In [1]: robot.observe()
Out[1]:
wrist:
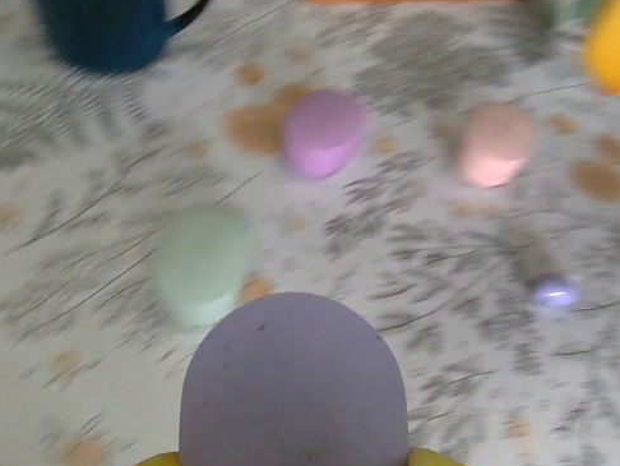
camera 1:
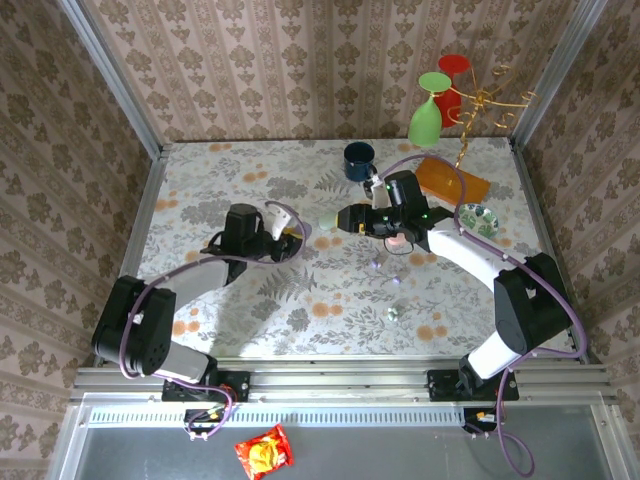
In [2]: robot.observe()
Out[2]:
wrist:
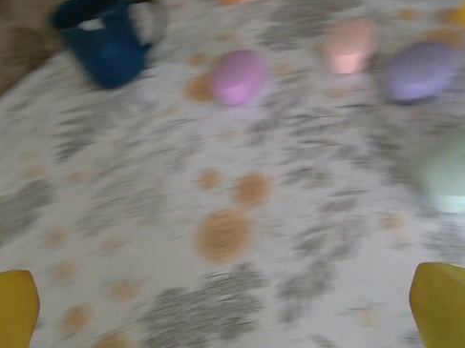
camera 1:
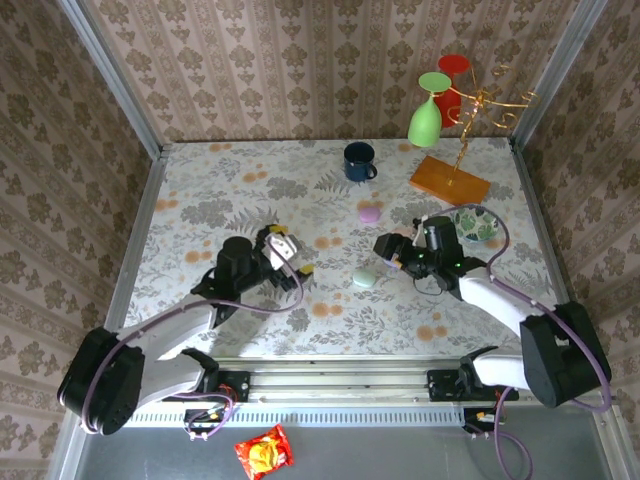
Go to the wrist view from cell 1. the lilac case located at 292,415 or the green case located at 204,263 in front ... lilac case
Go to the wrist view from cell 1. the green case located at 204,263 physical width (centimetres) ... 4.2
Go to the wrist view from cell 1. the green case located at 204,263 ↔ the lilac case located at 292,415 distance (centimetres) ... 14.4
